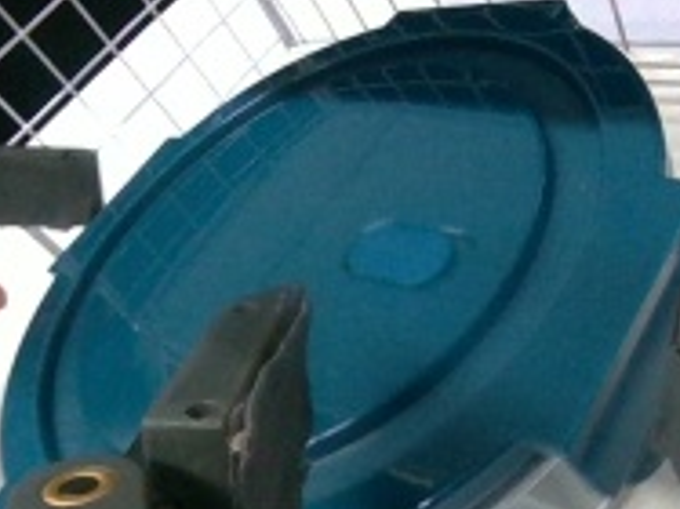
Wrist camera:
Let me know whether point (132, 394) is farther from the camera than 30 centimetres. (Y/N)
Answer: N
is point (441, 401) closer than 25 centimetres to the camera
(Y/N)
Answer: Y
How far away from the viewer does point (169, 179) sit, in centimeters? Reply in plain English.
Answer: Roughly 24.3 centimetres from the viewpoint.
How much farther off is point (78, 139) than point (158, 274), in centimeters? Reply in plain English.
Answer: Depth difference is 27.5 centimetres.
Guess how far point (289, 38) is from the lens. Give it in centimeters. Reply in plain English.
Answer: About 40.5 centimetres.
